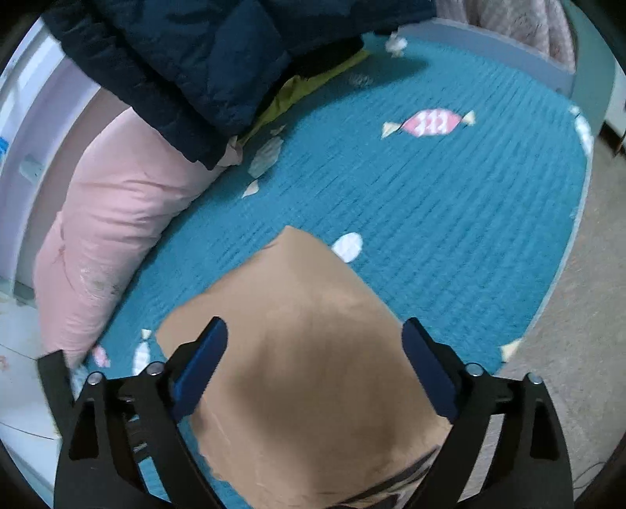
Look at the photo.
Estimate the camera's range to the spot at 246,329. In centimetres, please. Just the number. 20.9
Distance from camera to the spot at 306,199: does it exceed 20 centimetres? yep
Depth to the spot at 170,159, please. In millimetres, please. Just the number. 347
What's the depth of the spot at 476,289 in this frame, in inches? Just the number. 8.7
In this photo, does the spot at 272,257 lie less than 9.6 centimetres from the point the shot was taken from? nope
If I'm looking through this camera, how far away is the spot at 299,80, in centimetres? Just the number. 45.2
